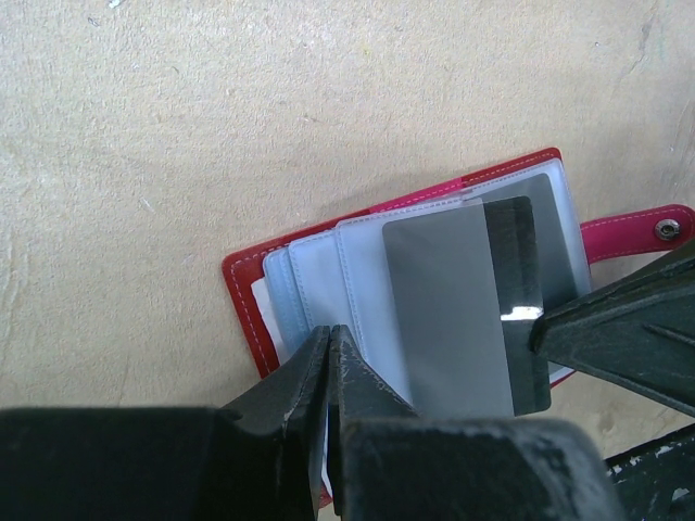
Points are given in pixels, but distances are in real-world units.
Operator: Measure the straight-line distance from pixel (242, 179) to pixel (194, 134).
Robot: 20 mm
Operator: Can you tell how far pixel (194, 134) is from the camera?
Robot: 135 mm
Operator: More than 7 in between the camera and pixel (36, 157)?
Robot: No
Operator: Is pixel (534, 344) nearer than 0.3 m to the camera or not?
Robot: Yes
